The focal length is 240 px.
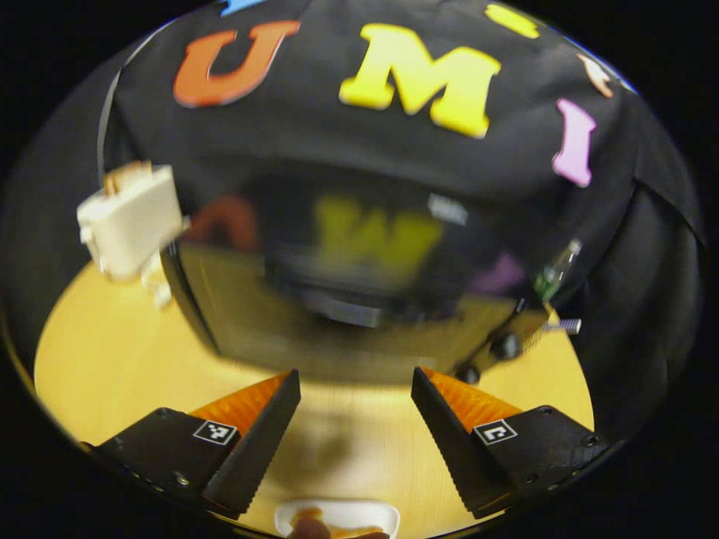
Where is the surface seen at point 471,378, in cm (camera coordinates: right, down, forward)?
(12.8, 14.2, 22.7)

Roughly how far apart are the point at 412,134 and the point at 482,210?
278 millimetres

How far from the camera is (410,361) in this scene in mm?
211

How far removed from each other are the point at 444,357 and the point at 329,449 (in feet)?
0.555

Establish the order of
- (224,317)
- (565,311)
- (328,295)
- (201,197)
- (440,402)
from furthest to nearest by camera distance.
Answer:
(565,311) > (201,197) > (224,317) > (328,295) > (440,402)

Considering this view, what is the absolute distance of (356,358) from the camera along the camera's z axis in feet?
0.677

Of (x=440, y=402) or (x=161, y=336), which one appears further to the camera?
(x=161, y=336)

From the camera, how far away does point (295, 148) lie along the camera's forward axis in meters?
0.436

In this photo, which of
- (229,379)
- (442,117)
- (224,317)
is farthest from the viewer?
(442,117)

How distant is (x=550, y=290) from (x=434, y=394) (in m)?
0.474

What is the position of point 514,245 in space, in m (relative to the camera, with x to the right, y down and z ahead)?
(0.457, -0.081, 0.597)

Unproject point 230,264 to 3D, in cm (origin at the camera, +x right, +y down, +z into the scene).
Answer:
(-7.8, -0.4, 12.9)

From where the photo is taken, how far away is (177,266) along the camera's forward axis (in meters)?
0.124

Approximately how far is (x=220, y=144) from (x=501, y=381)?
745 millimetres

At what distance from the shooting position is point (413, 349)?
0.193 m

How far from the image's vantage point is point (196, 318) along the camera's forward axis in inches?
6.44

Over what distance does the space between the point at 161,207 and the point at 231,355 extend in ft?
1.112

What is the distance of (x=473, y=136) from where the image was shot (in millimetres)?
418

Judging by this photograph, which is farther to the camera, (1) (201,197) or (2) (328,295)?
(1) (201,197)

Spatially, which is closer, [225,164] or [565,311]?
[225,164]

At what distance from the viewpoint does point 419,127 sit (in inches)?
16.46

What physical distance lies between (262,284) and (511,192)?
0.624 metres

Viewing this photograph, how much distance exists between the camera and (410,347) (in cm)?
19.1
